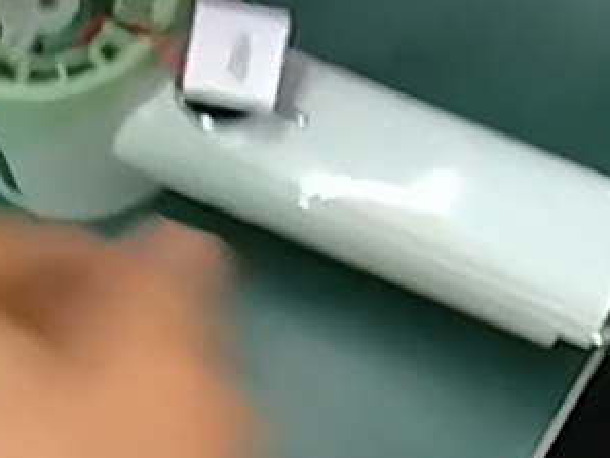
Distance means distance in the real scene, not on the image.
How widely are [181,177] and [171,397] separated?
110 mm

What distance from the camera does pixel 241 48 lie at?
258 millimetres

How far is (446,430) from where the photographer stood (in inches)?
11.10

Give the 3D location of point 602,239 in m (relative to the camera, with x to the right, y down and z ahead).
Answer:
(0.066, 0.002, 0.261)

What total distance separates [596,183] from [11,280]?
135 mm

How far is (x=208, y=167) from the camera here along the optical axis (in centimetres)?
27.2

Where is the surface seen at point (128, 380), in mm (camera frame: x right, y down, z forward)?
(-26, 23, 173)

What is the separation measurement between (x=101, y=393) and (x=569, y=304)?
0.121 metres

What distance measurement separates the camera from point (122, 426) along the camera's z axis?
0.168 m

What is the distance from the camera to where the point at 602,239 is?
0.261 metres

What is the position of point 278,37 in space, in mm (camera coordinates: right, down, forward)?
(-6, -41, 258)

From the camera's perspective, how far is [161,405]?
172 millimetres

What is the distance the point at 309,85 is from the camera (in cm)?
27.3

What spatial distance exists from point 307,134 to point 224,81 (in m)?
0.023

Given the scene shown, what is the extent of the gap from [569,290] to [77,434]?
12.8cm

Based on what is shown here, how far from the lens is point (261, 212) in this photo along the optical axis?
0.897 ft

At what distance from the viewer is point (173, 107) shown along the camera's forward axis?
0.269m
